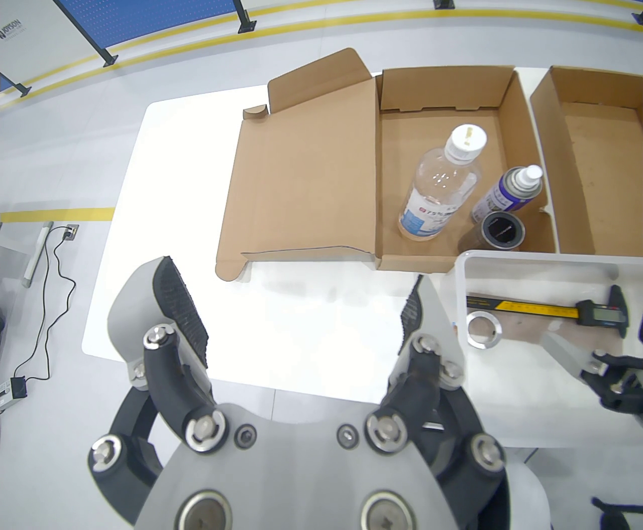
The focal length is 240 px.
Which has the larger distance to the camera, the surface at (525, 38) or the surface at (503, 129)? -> surface at (525, 38)
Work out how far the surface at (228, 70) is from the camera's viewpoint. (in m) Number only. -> 1.70
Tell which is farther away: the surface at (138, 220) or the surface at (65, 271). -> surface at (65, 271)
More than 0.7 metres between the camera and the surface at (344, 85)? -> No
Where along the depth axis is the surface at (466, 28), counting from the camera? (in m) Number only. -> 1.38
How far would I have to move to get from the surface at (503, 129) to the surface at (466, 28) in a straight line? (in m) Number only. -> 1.79
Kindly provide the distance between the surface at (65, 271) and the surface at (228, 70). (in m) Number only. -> 1.81
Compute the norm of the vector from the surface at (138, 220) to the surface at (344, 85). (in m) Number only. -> 0.48
